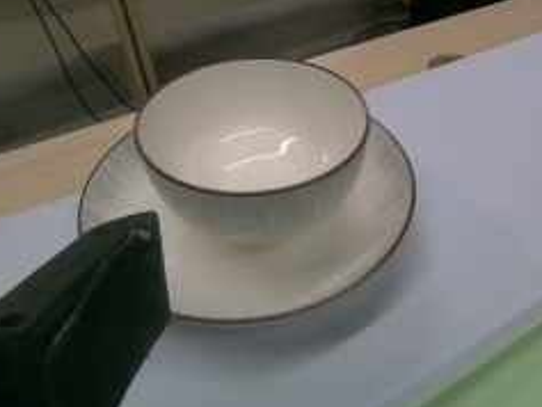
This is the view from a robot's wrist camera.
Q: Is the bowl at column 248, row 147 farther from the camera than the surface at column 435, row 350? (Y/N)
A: Y
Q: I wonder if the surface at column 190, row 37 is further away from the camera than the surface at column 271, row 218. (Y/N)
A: Y
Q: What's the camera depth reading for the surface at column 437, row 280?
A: Approx. 256 millimetres
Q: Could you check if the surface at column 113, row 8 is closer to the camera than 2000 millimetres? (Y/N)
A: Y
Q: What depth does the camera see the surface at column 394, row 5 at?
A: Approx. 1890 millimetres
